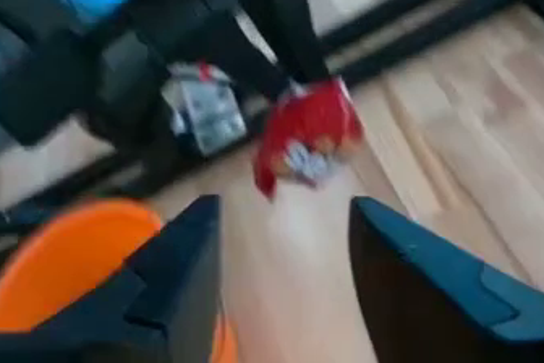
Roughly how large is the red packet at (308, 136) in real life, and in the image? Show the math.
Actual size ≈ 4.2 cm
Edges: (255, 159), (356, 117)
Size in pixels = sqrt((356 - 255)^2 + (159 - 117)^2) = 109 px
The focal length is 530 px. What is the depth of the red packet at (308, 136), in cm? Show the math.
Distance from the camera = focal length * actual size / size in pixels = 530 * 4.2 / 109 = 20.4 cm
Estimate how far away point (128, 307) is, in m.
0.062
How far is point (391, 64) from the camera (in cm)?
49.6
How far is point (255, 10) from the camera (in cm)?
21.2
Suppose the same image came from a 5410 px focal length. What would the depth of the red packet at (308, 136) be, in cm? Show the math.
Distance from the camera = focal length * actual size / size in pixels = 5410 * 4.2 / 109 = 208.5 cm
